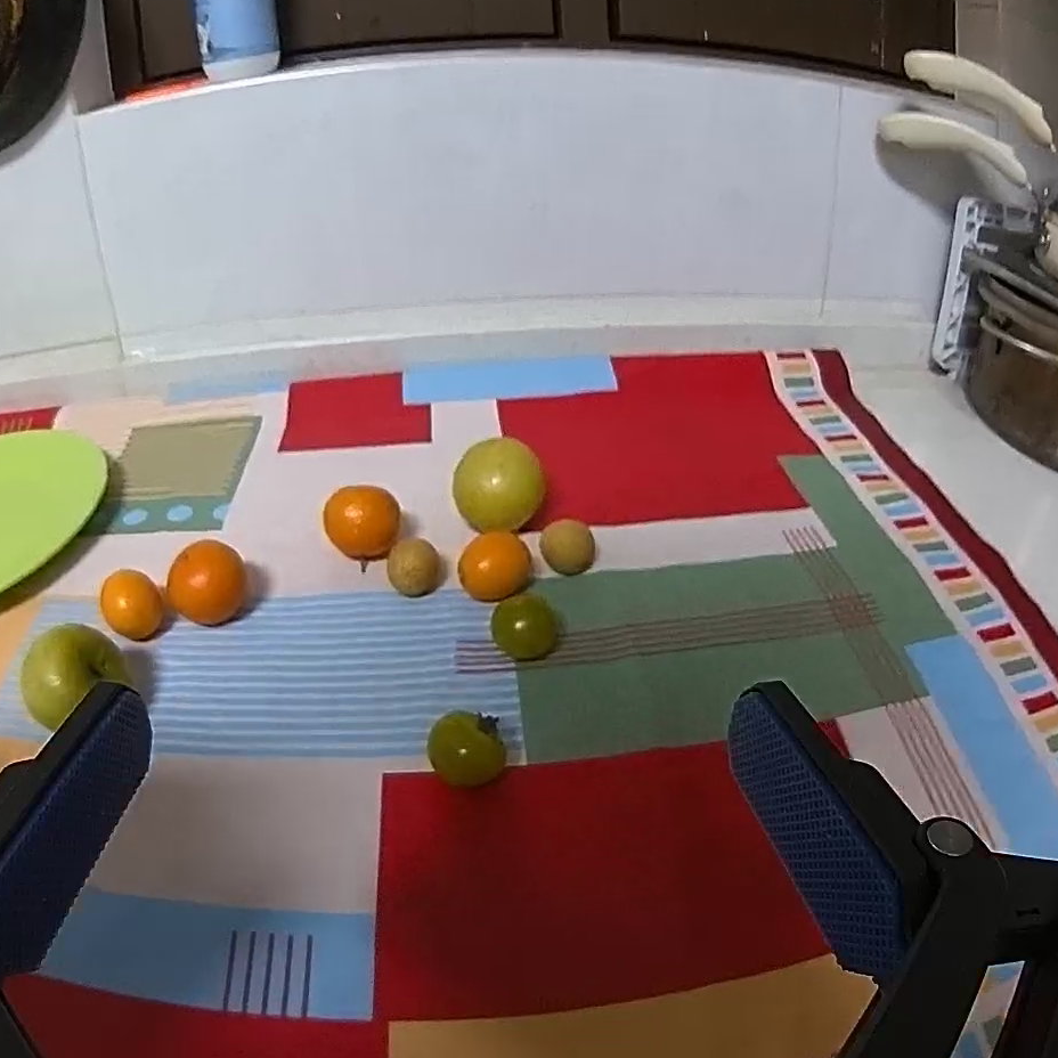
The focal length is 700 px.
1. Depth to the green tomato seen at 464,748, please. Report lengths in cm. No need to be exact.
24 centimeters
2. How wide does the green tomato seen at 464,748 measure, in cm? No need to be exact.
3 centimeters
